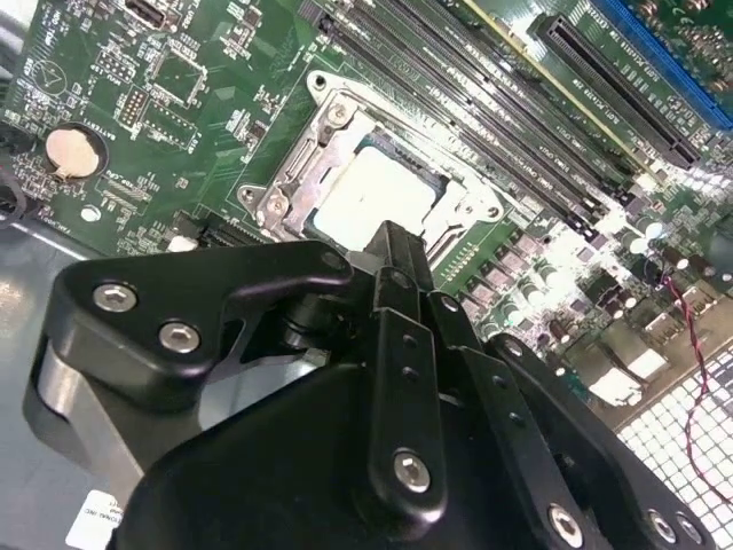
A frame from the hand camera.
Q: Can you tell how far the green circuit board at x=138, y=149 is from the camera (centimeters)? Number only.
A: 18.9
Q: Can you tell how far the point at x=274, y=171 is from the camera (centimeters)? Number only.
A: 19.6
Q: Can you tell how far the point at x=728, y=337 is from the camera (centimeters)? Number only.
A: 20.7
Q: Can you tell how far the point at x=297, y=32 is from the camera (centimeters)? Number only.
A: 17.1
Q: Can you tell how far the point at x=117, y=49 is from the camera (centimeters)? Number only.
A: 17.1
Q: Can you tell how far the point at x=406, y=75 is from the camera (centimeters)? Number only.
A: 17.8
